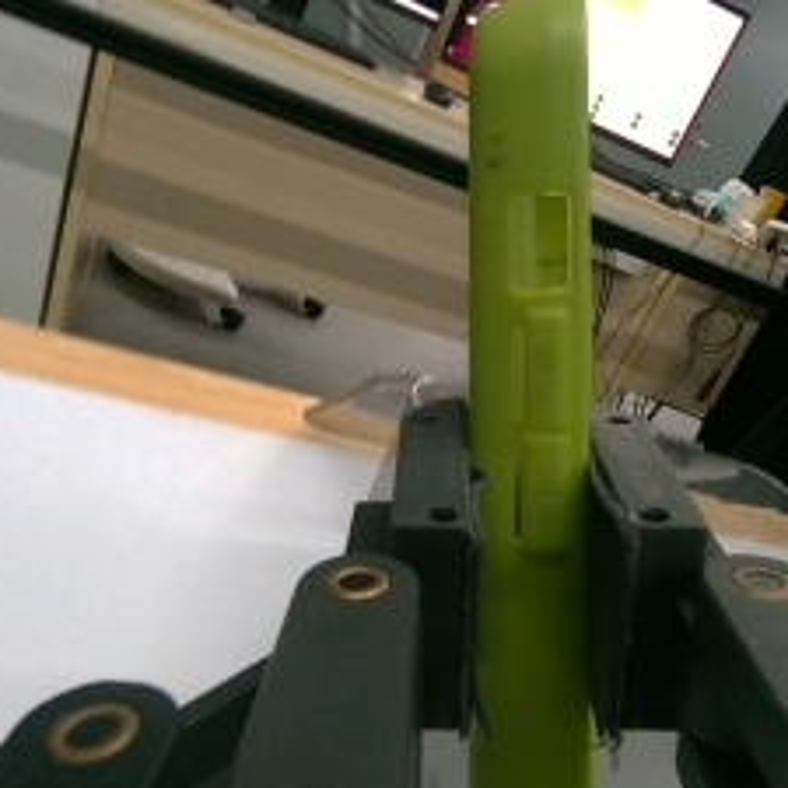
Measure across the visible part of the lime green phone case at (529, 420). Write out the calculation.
Actual size ≈ 1.4 cm
Edges: (474, 420), (586, 420)
Size in pixels = 586 - 474 = 112 px
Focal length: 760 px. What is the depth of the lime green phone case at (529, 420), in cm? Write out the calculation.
Distance = focal length · actual size / size in pixels = 760 · 1.4 / 112 = 9.5 cm
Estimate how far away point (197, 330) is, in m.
1.943
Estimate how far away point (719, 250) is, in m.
1.639
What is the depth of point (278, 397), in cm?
52.7
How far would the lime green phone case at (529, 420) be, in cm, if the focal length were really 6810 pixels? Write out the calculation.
Distance = focal length · actual size / size in pixels = 6810 · 1.4 / 112 = 85.1 cm
